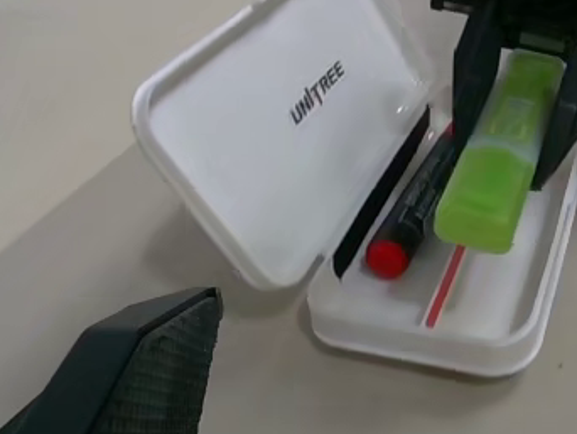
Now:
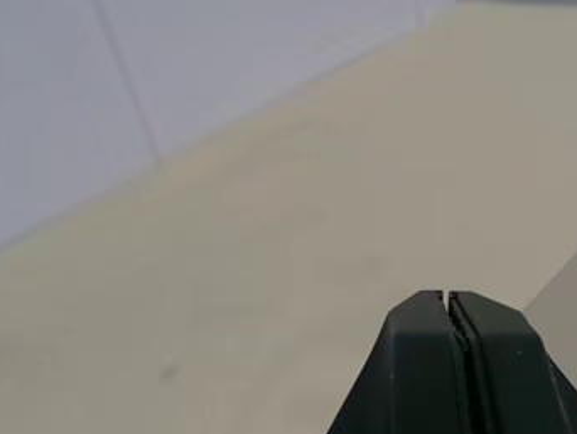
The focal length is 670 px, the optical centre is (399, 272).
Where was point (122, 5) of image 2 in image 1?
out of view
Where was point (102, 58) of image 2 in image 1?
out of view
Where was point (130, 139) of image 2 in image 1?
out of view
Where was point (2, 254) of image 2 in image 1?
out of view
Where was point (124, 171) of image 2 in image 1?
out of view
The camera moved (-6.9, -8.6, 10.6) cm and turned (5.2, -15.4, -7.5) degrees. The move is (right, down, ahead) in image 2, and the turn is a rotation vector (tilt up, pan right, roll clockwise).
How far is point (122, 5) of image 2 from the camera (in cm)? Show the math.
In image 1: out of view, so can't triangulate
Estimated depth ≈ 56.6 cm
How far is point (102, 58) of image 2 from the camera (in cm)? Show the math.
In image 1: out of view, so can't triangulate
Estimated depth ≈ 56.6 cm
